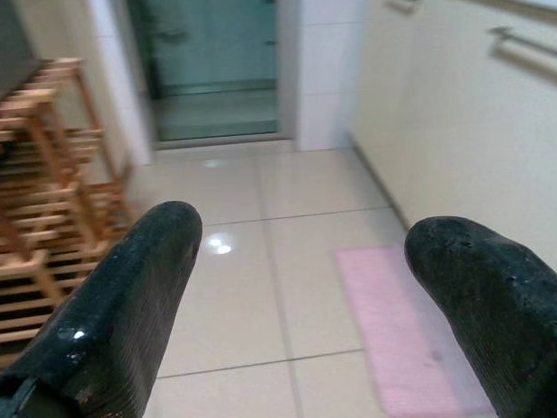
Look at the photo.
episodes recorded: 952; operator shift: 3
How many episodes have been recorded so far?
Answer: So far, 952 episodes have been recorded.
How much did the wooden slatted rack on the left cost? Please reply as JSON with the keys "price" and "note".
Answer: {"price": null, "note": "The photo can't show what the rack cost."}
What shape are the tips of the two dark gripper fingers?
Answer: The tips of the gripper fingers are rounded.
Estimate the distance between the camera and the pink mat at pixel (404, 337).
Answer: 89.4 cm
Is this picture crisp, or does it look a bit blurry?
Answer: The picture looks somewhat blurry, especially in the background.
